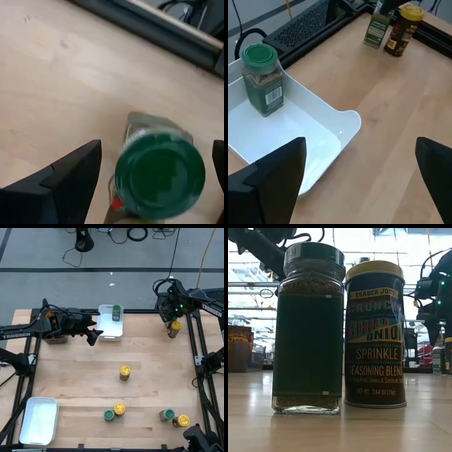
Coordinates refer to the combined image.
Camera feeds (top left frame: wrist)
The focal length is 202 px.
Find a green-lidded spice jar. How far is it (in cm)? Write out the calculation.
Pixel: (160, 175)
Opposite edges: (118, 159), (204, 181)
Size in the image = √((204 - 118)² + (181 - 159)²) = 89 px
True size ≈ 4.4 cm
Depth = focal length × true size / size in the image = 202 × 4.4 / 89 = 10.0 cm
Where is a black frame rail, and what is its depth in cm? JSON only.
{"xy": [199, 37], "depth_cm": 18.2}
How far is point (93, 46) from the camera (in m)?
0.19
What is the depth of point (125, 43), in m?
0.20
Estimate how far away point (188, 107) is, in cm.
20.2
